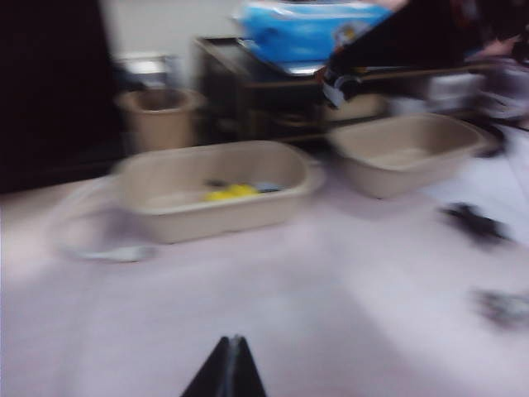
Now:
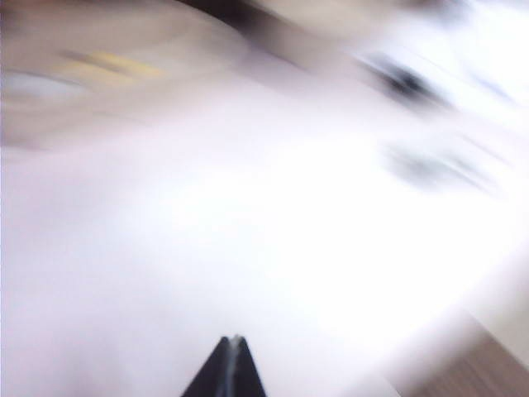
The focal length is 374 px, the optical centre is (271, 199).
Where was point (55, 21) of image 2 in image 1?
[196, 160]
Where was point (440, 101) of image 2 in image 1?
[517, 247]
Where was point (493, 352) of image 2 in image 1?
out of view
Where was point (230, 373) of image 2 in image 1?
on the gripper
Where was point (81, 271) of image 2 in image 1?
hidden
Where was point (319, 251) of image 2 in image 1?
[410, 384]
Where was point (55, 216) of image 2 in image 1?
[186, 319]
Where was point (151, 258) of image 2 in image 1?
[261, 368]
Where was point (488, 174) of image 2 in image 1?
out of view
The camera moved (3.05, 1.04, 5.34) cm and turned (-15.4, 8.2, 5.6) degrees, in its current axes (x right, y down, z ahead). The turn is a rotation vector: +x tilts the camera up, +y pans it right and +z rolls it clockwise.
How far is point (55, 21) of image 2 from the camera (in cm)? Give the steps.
In image 1: (196, 160)
Lens distortion: small
Corrected for the turn = (196, 160) rotated by (15.4, -8.2, -5.6) degrees = (122, 60)
Disparity in x = 122 - 55 = 67 px
Pixels from centre = 122 - 271 = -149 px
Depth = (focal length * move right - pixels from centre * move ahead) / disparity = (374 * 3.05 - (-149) * 5.34) / 67 = (1140.7 - (-795.66)) / 67 = 1936.36 / 67 = 28.9 cm
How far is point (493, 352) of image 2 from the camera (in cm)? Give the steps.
In image 1: out of view, so can't triangulate
Depth by eye: about 18.0 cm
